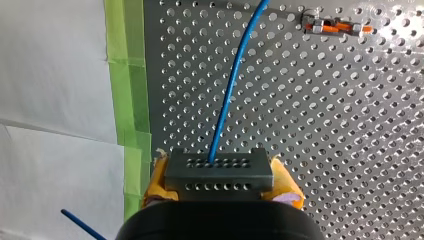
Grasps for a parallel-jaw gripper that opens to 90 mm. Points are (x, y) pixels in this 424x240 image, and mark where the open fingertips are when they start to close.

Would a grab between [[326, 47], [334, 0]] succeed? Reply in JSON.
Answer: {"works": true}

